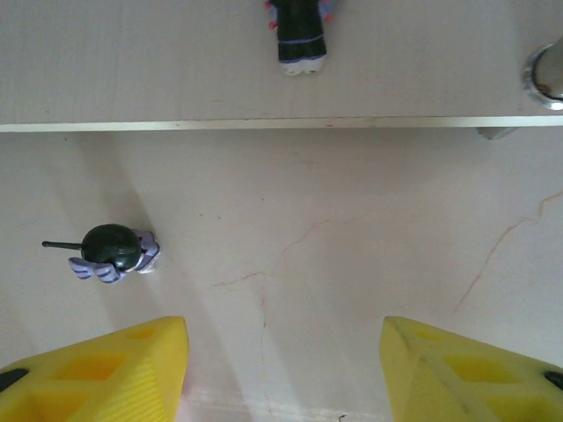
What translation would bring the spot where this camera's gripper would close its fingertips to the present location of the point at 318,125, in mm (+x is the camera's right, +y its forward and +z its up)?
(19, 90, 79)

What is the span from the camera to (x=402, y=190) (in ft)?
0.75

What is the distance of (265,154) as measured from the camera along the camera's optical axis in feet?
0.81

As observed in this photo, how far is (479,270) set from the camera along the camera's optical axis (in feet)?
0.72

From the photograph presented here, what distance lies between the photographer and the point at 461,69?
165 mm

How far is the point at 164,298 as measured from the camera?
0.826 ft

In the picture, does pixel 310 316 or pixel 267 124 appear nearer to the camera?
pixel 267 124

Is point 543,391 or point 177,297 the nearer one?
point 543,391

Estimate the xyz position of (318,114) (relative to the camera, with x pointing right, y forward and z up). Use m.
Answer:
(0.020, 0.175, 0.049)

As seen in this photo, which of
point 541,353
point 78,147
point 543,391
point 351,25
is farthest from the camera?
point 78,147

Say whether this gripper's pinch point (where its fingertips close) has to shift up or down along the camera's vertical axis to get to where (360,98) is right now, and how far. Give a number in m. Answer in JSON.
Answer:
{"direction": "up", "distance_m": 0.090}

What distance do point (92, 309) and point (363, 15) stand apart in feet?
0.88

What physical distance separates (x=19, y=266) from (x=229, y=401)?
197 millimetres

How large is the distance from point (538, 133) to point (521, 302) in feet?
0.35

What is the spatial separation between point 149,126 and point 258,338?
0.15 metres

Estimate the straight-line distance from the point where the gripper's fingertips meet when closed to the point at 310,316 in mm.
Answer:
146

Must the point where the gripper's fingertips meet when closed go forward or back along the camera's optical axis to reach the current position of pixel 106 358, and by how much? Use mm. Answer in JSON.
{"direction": "back", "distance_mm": 22}

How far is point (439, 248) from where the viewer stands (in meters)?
0.22

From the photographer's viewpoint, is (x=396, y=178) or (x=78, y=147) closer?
(x=396, y=178)

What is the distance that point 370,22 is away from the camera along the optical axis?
0.569 ft

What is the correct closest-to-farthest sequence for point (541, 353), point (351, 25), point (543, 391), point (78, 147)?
point (543, 391) → point (351, 25) → point (541, 353) → point (78, 147)

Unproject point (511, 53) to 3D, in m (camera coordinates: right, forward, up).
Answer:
(0.109, 0.162, 0.075)

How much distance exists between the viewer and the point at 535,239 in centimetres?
21.4

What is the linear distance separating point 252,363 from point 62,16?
25.1cm

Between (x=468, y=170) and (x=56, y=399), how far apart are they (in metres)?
0.24

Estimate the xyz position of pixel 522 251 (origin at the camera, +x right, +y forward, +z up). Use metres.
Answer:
(0.152, 0.215, -0.026)

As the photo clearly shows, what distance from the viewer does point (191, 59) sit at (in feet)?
0.62
